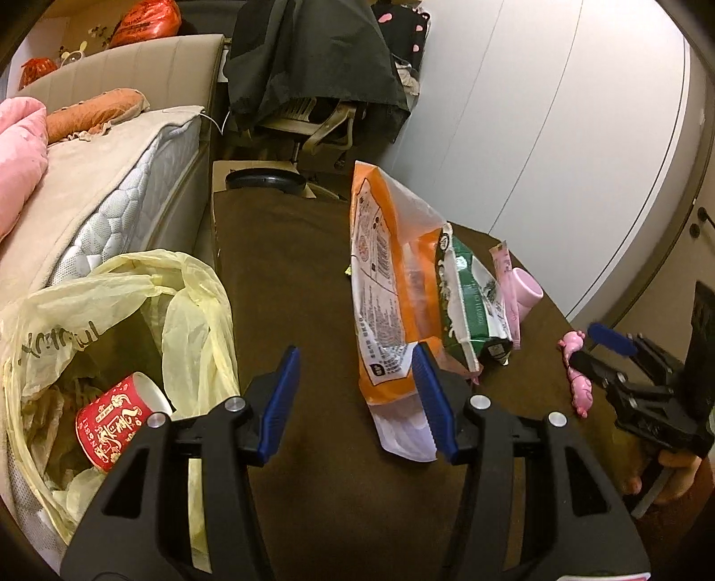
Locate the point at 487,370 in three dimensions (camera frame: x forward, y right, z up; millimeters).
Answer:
(240, 132, -84)

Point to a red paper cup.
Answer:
[116,425]

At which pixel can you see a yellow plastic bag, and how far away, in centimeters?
(188,295), 19.9 centimeters

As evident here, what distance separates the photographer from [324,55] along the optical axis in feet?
2.04

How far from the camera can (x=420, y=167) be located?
1148 mm

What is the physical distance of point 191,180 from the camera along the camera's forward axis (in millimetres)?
794

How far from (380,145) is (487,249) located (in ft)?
4.05

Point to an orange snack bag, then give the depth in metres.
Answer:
(384,277), 0.172 metres

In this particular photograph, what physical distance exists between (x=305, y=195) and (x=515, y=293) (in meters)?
0.70

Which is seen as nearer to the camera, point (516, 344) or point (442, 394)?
point (442, 394)

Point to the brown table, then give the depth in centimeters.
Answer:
[313,268], 26.1 centimeters

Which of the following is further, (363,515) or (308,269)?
(308,269)

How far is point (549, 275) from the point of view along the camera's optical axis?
0.61 meters

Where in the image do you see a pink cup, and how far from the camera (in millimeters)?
(527, 291), 259 millimeters

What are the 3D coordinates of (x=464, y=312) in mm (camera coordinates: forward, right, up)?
(143, 61, -15)

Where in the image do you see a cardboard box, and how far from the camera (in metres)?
[222,175], 0.782 metres

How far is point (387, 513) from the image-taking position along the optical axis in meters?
0.12

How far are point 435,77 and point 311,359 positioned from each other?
1.33 metres

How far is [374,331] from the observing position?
0.444 feet

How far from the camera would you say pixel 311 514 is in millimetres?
110

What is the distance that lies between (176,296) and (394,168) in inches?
53.78

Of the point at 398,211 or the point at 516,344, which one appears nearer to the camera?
the point at 398,211

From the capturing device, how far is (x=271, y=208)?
318 millimetres
